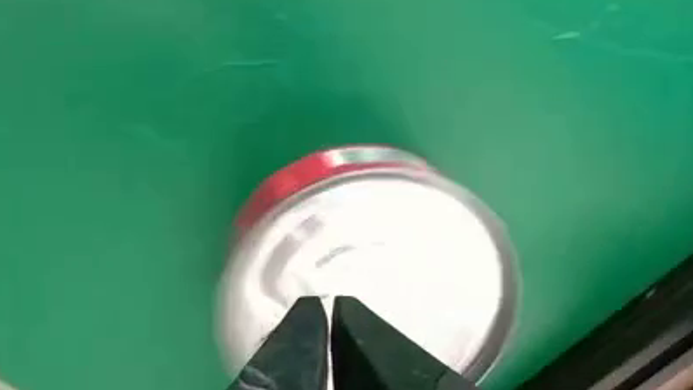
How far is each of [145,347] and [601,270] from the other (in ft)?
0.549

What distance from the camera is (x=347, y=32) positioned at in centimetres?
17.1

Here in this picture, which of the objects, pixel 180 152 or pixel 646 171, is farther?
pixel 646 171

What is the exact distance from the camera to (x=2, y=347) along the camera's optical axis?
187 millimetres

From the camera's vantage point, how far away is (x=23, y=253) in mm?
176

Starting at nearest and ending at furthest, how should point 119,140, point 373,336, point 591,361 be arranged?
1. point 373,336
2. point 119,140
3. point 591,361

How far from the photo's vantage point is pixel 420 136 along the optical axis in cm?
18.6

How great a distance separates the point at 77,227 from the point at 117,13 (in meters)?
0.069

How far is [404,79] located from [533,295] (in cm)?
9.4

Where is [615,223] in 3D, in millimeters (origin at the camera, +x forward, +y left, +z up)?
(209, -93, -10)

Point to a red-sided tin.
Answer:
(401, 242)

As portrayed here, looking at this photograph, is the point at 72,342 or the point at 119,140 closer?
the point at 119,140

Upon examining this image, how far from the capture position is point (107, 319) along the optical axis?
18.9cm

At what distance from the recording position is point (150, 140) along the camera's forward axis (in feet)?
0.563

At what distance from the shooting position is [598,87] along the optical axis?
190 millimetres

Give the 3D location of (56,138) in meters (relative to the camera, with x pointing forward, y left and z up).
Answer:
(0.166, 0.089, 0.017)

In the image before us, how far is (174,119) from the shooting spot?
0.171 meters

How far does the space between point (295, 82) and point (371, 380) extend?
115mm
